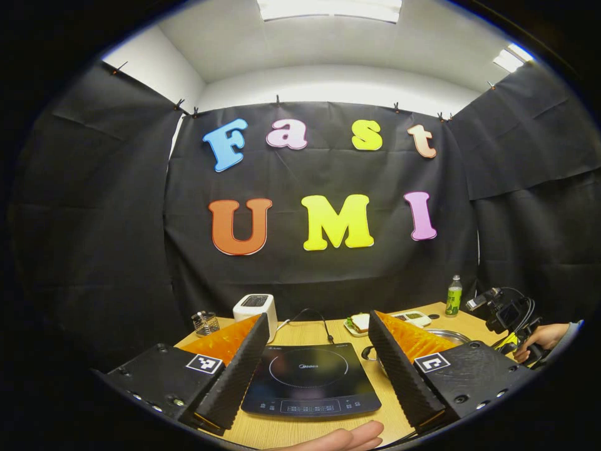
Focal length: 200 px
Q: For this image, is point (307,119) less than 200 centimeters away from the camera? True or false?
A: true
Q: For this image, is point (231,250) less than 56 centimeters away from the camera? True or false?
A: false
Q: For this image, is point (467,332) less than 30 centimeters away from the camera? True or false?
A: false
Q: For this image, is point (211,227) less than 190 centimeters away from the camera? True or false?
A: true
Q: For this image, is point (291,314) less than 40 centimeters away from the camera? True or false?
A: false
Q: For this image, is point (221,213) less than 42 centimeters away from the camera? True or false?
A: false
